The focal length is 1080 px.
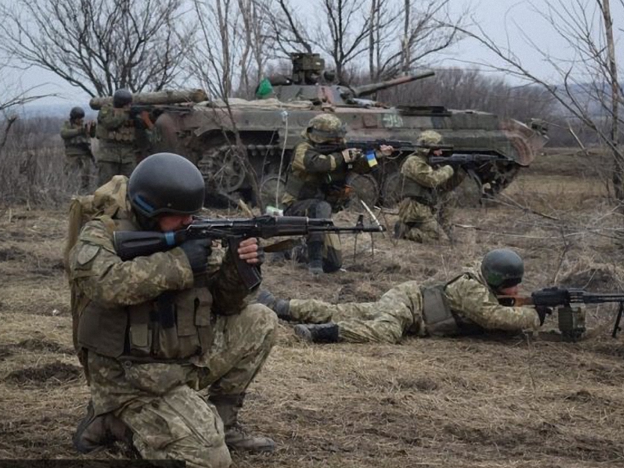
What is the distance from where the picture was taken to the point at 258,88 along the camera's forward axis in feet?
56.0

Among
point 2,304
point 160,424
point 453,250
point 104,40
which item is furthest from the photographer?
point 104,40

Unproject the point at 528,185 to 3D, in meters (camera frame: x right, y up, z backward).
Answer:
(4.04, 0.90, -20.10)

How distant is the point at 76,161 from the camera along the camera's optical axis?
19.2 m

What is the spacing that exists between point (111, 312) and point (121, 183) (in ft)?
1.88

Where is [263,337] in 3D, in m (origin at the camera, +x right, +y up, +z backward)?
(-0.21, -0.44, -4.52)

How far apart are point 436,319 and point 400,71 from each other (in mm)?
17692

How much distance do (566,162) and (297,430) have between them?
2248 cm

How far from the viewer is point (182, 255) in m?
4.15

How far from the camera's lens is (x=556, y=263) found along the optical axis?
988 cm

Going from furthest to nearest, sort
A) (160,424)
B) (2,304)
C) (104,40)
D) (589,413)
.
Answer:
(104,40), (2,304), (589,413), (160,424)

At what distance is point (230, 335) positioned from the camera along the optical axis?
449cm

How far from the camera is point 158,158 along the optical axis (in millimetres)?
4206

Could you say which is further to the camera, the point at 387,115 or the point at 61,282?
the point at 387,115

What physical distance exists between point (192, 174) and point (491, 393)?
2.31 m

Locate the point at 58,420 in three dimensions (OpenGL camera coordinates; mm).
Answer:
(-1148, -843, -4867)

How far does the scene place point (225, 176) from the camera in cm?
1566

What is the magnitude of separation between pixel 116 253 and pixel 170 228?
235 millimetres

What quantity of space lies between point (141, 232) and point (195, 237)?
0.71 ft

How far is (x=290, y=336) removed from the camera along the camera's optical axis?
22.7 feet

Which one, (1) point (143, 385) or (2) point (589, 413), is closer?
(1) point (143, 385)

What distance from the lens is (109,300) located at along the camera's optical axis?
4.09 metres
